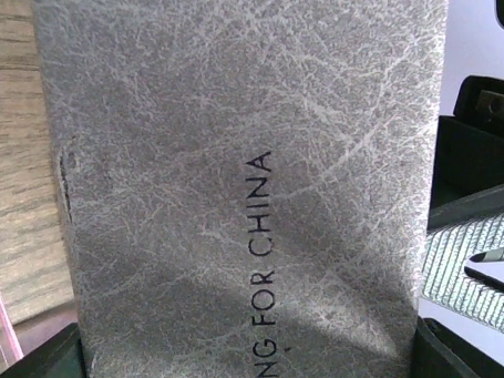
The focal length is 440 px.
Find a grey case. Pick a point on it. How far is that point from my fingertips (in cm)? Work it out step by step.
Where the fingertips would meet: pixel (253, 345), depth ≈ 9.5 cm
Grey case: pixel (242, 67), depth ≈ 6.7 cm
Ahead = object depth - fingertip depth = 6.7 - 9.5 = -2.8 cm
Right of the fingertips ≈ -0.2 cm
Down from the fingertips ≈ -5.3 cm
Total distance = √(ahead² + right² + down²) = √((-2.8)² + (-0.2)² + (-5.3)²) = 6.0 cm
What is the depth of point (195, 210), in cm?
7.3
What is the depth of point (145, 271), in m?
0.075
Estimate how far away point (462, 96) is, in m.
0.192
